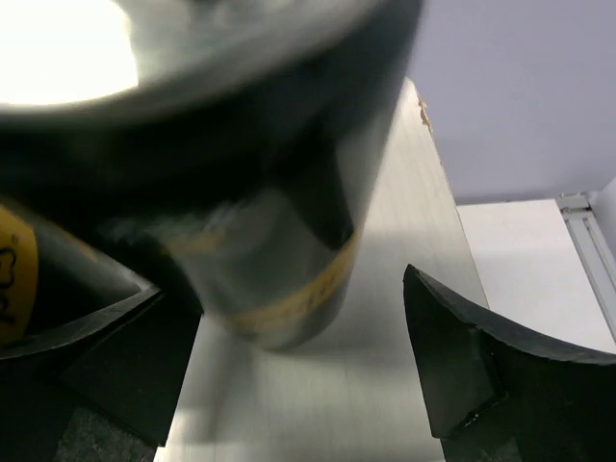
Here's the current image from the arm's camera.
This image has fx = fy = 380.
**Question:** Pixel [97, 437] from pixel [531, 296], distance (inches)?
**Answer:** About 21.7 inches apart.

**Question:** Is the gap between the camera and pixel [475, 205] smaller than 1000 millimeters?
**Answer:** yes

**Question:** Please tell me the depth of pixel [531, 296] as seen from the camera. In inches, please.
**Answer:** Looks like 20.1 inches.

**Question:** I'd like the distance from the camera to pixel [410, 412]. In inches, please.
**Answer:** Looks like 5.5 inches.

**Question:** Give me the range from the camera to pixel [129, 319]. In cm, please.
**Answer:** Maybe 9.2 centimeters.

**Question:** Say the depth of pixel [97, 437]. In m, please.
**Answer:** I'd say 0.080 meters.

